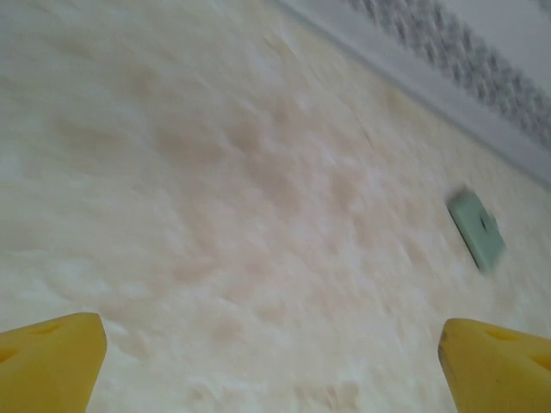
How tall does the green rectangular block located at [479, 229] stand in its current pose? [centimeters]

1.7 cm

